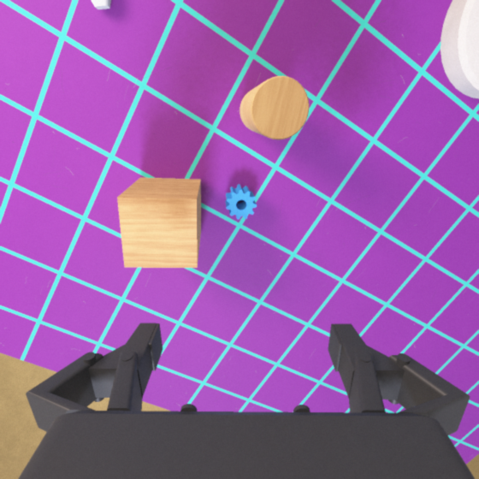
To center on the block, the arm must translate left.
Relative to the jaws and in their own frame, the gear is 0.2 cm left, 3.0 cm up and 11.5 cm forward.
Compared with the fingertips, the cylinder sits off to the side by 1.5 cm right.
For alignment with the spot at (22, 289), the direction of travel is left.
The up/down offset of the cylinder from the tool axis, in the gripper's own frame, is 10.1 cm up.
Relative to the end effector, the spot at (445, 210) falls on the right.
